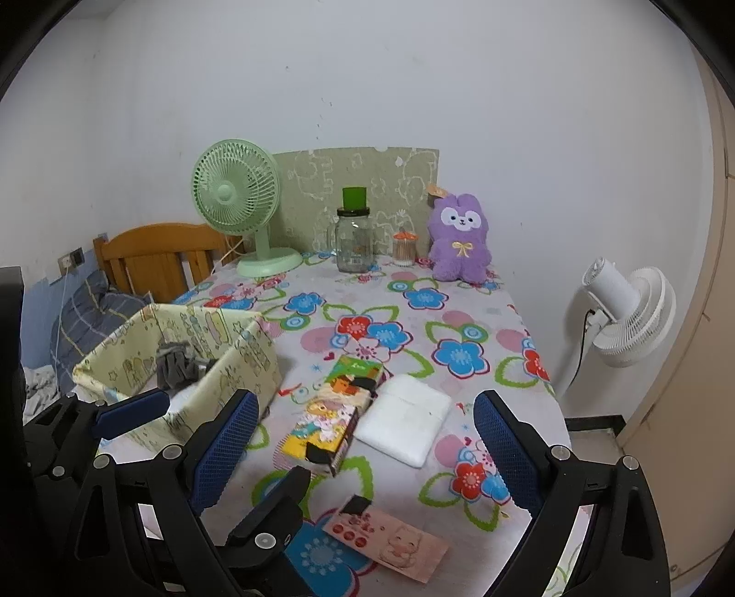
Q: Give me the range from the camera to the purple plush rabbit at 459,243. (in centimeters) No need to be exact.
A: Approx. 56 cm.
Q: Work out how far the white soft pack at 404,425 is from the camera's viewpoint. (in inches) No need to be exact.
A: Approx. 10 in.
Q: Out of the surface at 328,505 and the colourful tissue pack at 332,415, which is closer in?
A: The surface at 328,505.
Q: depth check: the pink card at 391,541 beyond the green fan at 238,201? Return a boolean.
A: False
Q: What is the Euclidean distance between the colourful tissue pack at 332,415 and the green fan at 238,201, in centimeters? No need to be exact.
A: Approx. 46 cm.
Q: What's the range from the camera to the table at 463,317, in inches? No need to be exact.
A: Approx. 18 in.
